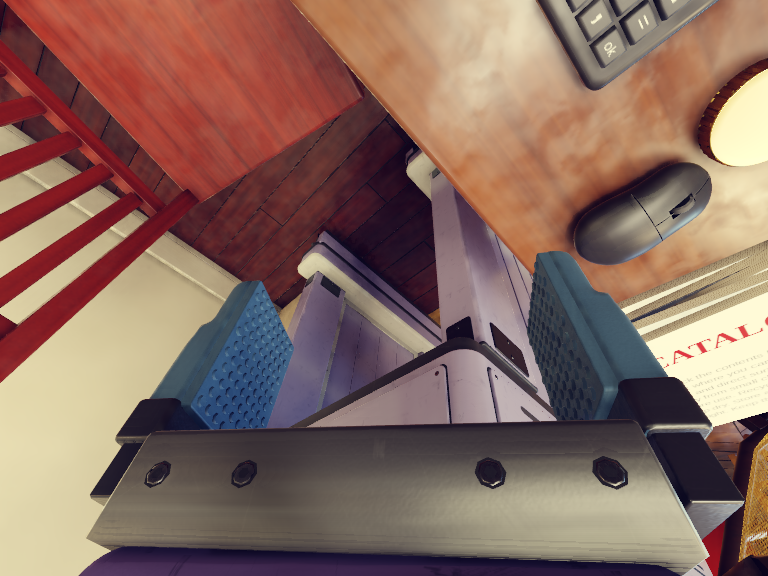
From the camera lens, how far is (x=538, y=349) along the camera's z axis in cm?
11.8

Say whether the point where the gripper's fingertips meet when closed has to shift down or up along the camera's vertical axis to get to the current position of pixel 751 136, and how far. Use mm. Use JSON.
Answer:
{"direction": "up", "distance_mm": 124}

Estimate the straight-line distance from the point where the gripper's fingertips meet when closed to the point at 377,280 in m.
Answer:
1.12

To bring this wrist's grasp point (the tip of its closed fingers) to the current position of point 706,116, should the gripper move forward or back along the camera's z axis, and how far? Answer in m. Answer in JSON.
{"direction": "forward", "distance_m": 0.139}

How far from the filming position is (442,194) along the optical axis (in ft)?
2.40

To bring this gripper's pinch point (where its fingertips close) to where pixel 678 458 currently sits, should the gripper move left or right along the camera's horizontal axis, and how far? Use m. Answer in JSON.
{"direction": "right", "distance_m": 0.045}

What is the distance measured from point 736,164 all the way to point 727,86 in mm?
62

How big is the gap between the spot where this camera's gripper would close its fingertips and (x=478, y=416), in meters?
0.21

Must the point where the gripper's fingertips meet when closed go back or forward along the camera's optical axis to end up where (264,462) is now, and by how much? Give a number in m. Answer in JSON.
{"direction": "back", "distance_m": 0.067}

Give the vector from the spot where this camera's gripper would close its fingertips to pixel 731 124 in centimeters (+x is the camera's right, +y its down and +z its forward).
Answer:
(25.8, -13.1, 13.2)

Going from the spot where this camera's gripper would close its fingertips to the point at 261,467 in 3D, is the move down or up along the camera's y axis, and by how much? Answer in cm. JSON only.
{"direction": "down", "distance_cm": 2.6}

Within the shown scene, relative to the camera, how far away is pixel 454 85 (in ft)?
0.90

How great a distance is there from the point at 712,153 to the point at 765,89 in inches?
1.82

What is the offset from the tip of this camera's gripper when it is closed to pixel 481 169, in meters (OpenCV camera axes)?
(0.083, -0.114, 0.182)

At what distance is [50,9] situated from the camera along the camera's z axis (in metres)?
0.51

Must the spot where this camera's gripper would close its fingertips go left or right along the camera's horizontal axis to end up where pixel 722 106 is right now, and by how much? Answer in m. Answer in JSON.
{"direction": "right", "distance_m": 0.245}

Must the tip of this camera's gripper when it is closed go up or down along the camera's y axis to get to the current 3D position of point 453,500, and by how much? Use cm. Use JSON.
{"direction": "down", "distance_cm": 2.6}

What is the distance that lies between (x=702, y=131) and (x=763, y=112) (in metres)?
0.03

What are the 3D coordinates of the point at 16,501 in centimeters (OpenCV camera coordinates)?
(-74.7, 43.4, 70.6)

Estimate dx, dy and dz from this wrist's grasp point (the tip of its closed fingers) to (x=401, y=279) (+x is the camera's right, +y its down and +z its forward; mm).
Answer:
(63, -40, 1217)
